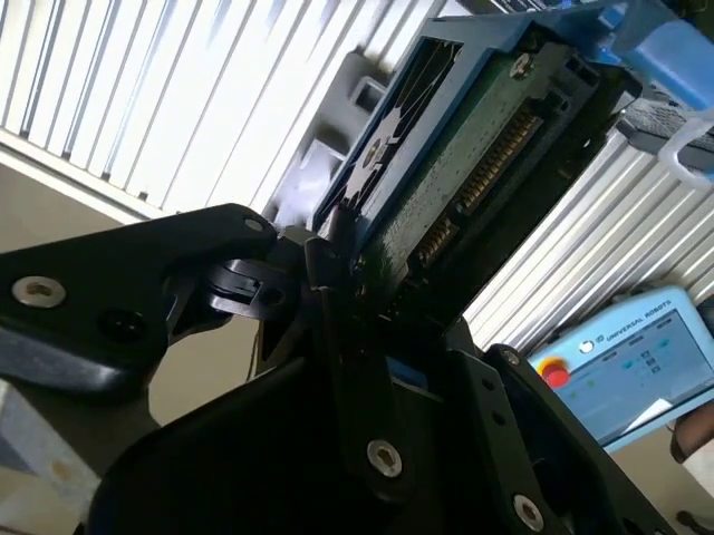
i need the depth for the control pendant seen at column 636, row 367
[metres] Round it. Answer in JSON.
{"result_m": 0.54}
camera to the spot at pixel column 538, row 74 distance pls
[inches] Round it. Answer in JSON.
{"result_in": 4}
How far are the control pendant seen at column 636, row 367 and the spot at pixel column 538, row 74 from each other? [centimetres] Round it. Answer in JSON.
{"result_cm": 57}
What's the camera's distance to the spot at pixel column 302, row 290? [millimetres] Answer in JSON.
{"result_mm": 109}
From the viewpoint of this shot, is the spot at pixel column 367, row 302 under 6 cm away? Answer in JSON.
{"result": false}
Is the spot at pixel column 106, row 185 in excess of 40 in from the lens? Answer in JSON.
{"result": false}
